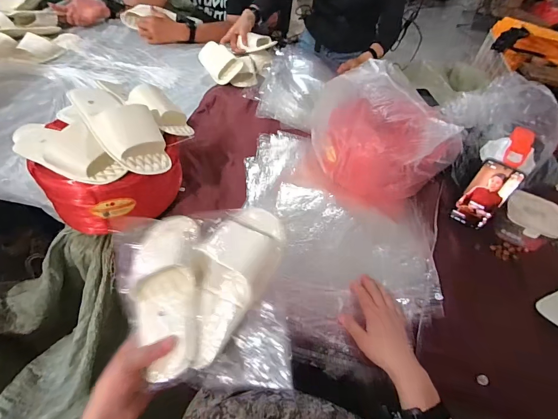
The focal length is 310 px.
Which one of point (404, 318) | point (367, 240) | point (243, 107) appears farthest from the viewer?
point (243, 107)

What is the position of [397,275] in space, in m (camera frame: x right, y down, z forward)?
(0.224, 0.125, 0.592)

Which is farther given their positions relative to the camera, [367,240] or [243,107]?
[243,107]

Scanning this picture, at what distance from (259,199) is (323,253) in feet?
0.594

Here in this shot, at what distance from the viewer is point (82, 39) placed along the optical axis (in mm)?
1131

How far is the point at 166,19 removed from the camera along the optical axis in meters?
1.220

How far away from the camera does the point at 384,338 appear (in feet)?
1.590

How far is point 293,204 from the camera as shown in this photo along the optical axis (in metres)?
0.652

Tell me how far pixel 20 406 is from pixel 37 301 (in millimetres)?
213

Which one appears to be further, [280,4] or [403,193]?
[280,4]

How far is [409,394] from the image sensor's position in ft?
1.435

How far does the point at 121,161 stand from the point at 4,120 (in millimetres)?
597

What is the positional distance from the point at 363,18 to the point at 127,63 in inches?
39.70

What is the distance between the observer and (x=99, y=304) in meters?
0.583

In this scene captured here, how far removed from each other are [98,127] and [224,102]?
0.509 meters

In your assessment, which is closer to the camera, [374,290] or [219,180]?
[374,290]

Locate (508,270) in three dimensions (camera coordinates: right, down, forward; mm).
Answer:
(497, 132, 675)

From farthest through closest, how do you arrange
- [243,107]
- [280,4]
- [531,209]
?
[280,4] > [243,107] > [531,209]

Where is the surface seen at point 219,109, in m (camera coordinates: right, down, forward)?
(-0.181, -0.306, 0.952)

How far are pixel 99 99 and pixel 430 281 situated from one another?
71.2cm

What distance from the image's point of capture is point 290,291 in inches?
21.79

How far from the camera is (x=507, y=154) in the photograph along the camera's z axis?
2.063ft

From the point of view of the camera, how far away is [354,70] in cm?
80.2
